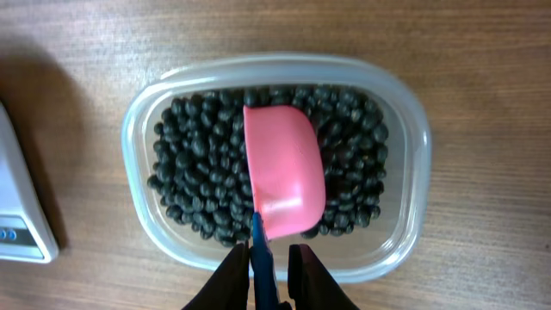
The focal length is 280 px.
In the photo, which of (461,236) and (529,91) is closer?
(529,91)

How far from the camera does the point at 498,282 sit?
0.212 meters

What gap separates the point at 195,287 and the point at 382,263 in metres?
0.206

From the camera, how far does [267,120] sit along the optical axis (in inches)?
5.66

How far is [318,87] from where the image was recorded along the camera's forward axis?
15.5 centimetres

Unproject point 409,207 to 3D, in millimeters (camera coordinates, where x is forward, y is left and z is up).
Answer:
(134, -66, -25)

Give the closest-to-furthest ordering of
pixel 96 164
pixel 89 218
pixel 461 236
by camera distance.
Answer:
1. pixel 461 236
2. pixel 96 164
3. pixel 89 218

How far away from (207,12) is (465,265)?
270mm

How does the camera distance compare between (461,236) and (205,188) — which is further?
(461,236)

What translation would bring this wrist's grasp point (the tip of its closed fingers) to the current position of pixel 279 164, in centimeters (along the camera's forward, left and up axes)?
(4.0, -0.3, 3.0)

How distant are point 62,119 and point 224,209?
189 millimetres

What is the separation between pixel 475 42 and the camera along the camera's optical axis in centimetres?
16.8

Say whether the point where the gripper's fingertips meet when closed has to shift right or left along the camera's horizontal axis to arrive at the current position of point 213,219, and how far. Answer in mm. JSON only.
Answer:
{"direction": "left", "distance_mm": 36}

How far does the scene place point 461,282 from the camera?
21.8 centimetres

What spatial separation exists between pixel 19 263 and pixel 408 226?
423 millimetres

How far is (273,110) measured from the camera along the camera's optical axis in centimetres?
14.8

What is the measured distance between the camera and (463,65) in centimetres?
17.3

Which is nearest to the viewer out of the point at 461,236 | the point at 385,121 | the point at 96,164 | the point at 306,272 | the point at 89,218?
the point at 306,272

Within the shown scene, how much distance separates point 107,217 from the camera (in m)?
0.275

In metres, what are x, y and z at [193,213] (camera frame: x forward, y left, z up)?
(0.174, 0.049, -0.037)

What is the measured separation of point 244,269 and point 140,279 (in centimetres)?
26.7

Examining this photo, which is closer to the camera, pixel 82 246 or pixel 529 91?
pixel 529 91

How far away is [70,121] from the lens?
249mm

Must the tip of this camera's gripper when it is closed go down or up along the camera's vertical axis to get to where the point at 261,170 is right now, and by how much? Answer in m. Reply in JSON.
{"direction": "up", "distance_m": 0.027}

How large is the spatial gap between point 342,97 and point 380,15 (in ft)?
0.213

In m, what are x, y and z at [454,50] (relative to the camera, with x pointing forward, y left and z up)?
(0.172, -0.113, 0.065)

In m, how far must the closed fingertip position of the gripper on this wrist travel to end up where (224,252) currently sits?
0.090
